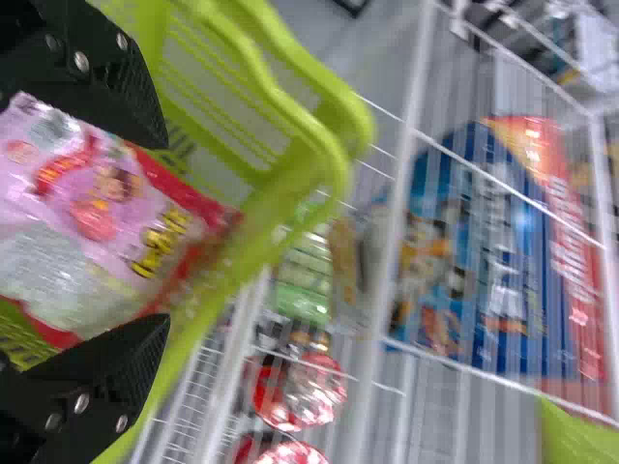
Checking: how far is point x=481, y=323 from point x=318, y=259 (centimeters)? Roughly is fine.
Around 42 centimeters.
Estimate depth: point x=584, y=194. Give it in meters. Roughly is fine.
Depth: 0.40 meters.
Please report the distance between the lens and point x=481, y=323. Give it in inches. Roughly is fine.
14 inches from the camera.
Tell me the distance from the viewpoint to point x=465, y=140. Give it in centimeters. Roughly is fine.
Maybe 42 centimeters.
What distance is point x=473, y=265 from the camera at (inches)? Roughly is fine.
That's 15 inches.
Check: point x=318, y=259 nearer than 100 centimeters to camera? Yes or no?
Yes
